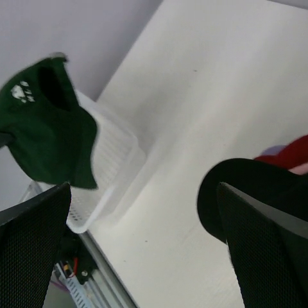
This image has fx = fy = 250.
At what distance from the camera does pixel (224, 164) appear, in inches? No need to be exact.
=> 13 in.
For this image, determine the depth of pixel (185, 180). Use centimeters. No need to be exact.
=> About 56 cm.
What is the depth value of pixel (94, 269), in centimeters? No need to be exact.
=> Somewhere near 64 cm.
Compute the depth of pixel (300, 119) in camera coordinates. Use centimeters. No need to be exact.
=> I'd say 47 cm.
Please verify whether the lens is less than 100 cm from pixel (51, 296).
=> yes
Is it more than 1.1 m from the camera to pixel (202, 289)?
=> no
